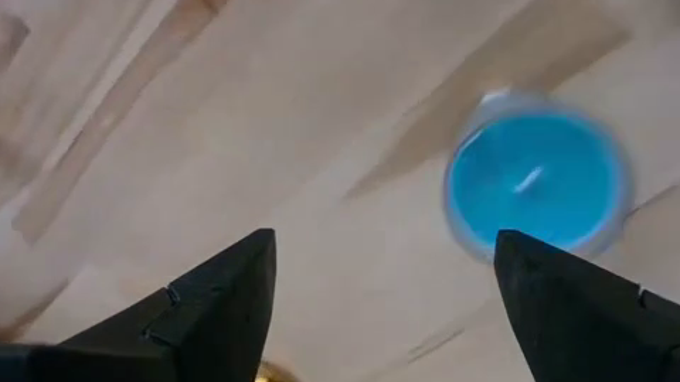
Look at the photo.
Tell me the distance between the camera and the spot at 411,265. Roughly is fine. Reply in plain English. 8 in from the camera.
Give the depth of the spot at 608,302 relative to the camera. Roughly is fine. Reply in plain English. Close to 3 in.
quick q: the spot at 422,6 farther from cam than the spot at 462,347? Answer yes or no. No.
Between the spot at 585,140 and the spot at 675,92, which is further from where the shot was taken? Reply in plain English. It would be the spot at 675,92.
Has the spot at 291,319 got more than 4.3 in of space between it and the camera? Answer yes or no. Yes.
